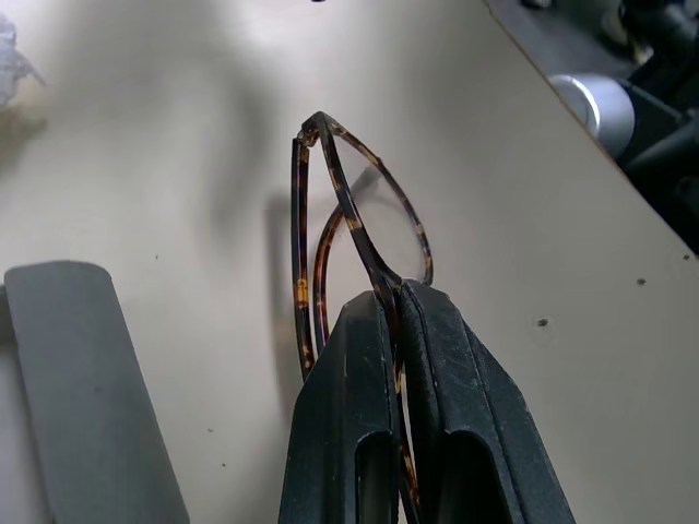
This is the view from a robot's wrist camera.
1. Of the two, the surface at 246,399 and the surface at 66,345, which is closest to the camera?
The surface at 66,345.
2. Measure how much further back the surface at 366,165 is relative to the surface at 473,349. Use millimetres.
Looks like 79 millimeters.
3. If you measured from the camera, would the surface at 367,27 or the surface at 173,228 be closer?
I'd say the surface at 173,228.
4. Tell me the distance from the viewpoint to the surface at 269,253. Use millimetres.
Somewhere near 136 millimeters.
